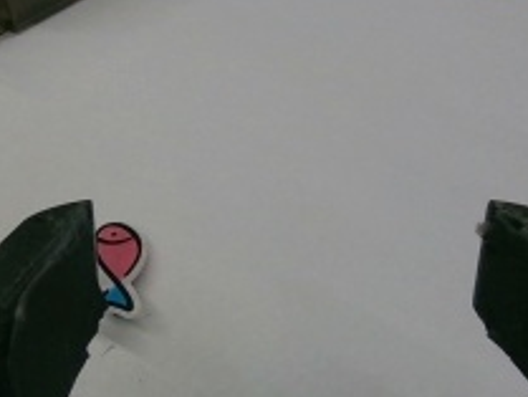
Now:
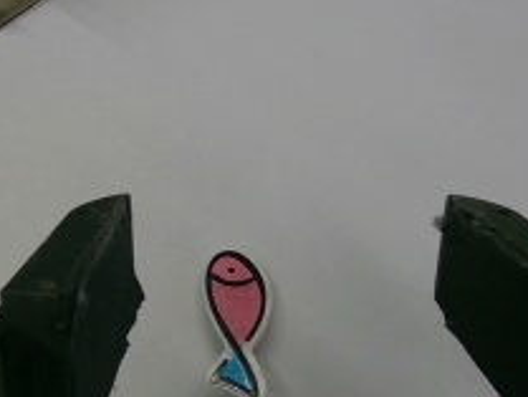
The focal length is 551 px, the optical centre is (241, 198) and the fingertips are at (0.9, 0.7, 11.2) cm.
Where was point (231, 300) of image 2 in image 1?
[111, 254]
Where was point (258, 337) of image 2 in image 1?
[136, 273]
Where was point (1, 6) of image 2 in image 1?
out of view
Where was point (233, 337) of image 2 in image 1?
[113, 274]
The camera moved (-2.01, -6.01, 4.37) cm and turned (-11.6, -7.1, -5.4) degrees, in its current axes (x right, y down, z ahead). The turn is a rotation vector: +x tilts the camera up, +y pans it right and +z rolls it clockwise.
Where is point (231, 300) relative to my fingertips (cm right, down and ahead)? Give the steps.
Match in image 1: (111, 254)
Lens distortion: small
Corrected for the turn = (111, 254) rotated by (11.6, 7.1, 5.4) degrees = (182, 133)
Parallax in y = 133 - 300 = -167 px
Pixels from centre = 133 - 198 = -65 px
Depth = (focal length * move down - pixels from centre * move ahead) / parallax = (551 * (-6.01) - (-65) * 4.37) / (-167) = (-3311.51 - (-284.05)) / (-167) = -3027.46 / (-167) = 18.1 cm
Right of the camera = (x - centre x) * depth / focal length = (231 - 241) * 18.1 / 551 = -0.3 cm
Down from the camera = (y - centre y) * depth / focal length = (300 - 198) * 18.1 / 551 = 3.4 cm
Offset = (right, down, depth) - fingertips = (-0.3, 3.4, 18.1) - (0.9, 0.7, 11.2) = (-1.2, 2.7, 6.9) cm
Is that point where the fingertips would close? no
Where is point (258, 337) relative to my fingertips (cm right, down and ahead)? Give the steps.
Match in image 1: (136, 273)
Lens distortion: small
Corrected for the turn = (136, 273) rotated by (11.6, 7.1, 5.4) degrees = (205, 154)
Parallax in y = 154 - 337 = -183 px
Pixels from centre = 154 - 198 = -44 px
Depth = (focal length * move down - pixels from centre * move ahead) / parallax = (551 * (-6.01) - (-44) * 4.37) / (-183) = (-3311.51 - (-192.28)) / (-183) = -3119.23 / (-183) = 17.0 cm
Right of the camera = (x - centre x) * depth / focal length = (258 - 241) * 17.0 / 551 = 0.5 cm
Down from the camera = (y - centre y) * depth / focal length = (337 - 198) * 17.0 / 551 = 4.3 cm
Offset = (right, down, depth) - fingertips = (0.5, 4.3, 17.0) - (0.9, 0.7, 11.2) = (-0.4, 3.6, 5.8) cm
Is that point where the fingertips would close? no
